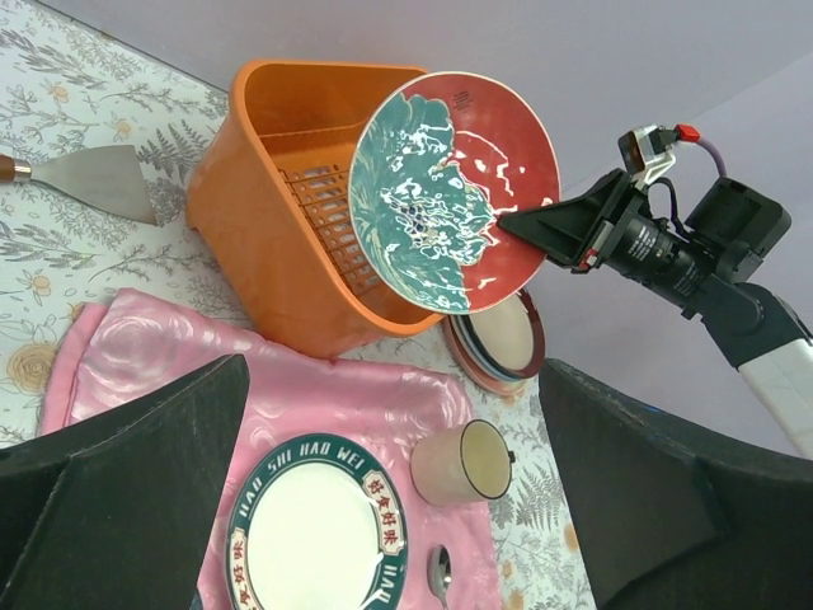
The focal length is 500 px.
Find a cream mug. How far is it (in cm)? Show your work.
Position in the image: (459, 464)
Opposite edges: (410, 468), (513, 456)
Span in pixels = √((513 - 410)² + (468 - 456)²) = 104 px
True span ≈ 12.1 cm
Distance = focal length × true span / span in pixels = 500 × 12.1 / 104 = 58.2 cm
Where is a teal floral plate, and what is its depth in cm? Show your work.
Position in the image: (452, 153)
Opposite edges: (423, 306), (481, 76)
Span in pixels = √((481 - 423)² + (306 - 76)²) = 237 px
True span ≈ 21.0 cm
Distance = focal length × true span / span in pixels = 500 × 21.0 / 237 = 44.3 cm
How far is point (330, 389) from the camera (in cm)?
51.9
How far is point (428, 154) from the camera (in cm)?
45.3
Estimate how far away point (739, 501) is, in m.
0.062
